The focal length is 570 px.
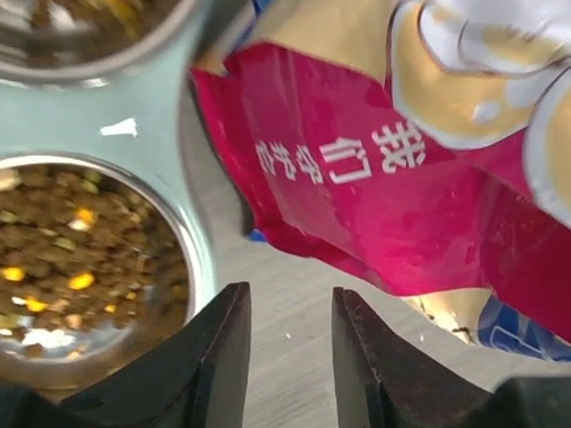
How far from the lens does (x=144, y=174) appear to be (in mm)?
235

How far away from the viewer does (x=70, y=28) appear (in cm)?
25.1

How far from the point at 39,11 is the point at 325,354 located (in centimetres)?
23.8

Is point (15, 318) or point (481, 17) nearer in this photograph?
point (481, 17)

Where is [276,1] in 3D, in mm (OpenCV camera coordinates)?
(-3, -71, 191)

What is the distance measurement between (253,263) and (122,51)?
0.449ft

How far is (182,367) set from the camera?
8.8 centimetres

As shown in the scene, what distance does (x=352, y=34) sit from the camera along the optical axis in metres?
0.156

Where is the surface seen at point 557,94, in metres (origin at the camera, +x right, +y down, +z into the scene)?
(0.054, -0.024, 0.111)

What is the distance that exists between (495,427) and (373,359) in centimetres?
5.4

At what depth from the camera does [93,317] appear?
0.881 ft

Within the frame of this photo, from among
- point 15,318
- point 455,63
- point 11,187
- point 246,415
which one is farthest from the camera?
point 246,415

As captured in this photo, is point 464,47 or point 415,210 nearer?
point 464,47

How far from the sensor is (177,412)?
0.065m

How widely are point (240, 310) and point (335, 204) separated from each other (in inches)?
3.37

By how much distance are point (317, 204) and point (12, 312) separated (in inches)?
5.71

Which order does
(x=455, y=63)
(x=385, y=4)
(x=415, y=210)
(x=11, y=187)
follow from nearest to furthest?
1. (x=455, y=63)
2. (x=385, y=4)
3. (x=415, y=210)
4. (x=11, y=187)

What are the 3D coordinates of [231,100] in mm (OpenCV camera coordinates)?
(-24, -51, 254)

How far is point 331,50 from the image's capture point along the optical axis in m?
0.162

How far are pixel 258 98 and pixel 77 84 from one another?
0.070m

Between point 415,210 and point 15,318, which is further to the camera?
point 15,318

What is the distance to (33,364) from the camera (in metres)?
0.259

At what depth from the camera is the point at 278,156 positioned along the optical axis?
0.736ft
